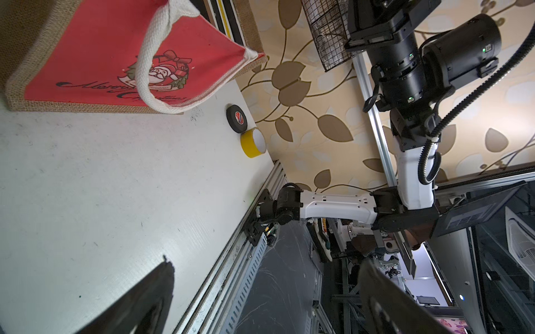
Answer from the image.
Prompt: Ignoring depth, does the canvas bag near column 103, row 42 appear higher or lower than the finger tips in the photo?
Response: The canvas bag near column 103, row 42 is higher in the photo.

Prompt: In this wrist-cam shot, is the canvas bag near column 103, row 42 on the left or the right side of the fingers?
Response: Pretty sure it's left.

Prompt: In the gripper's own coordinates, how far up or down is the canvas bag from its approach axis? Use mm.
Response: Around 109 mm up, I think.

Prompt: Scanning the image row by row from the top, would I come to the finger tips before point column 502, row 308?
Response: Yes.

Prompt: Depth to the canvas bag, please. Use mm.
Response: Roughly 192 mm from the viewpoint.

